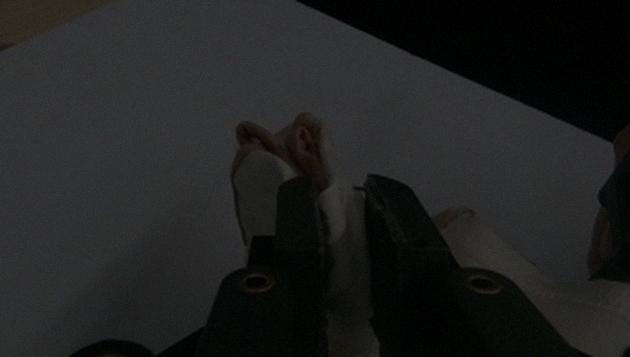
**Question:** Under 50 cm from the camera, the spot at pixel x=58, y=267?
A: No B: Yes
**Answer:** B: Yes

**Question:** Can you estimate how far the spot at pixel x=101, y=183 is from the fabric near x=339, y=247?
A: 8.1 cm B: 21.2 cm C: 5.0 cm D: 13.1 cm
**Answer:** B: 21.2 cm

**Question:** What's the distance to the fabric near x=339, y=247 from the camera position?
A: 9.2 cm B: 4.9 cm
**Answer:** A: 9.2 cm

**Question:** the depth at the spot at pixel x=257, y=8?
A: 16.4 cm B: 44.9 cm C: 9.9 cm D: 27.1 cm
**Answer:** B: 44.9 cm

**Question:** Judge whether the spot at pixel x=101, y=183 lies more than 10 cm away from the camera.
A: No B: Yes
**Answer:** B: Yes

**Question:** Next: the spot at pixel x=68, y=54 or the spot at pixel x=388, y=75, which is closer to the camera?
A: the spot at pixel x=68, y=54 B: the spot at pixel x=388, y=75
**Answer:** A: the spot at pixel x=68, y=54

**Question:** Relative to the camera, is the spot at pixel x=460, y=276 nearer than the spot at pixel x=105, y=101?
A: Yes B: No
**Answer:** A: Yes

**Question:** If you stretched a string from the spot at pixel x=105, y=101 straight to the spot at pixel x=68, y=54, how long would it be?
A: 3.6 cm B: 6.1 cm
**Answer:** B: 6.1 cm

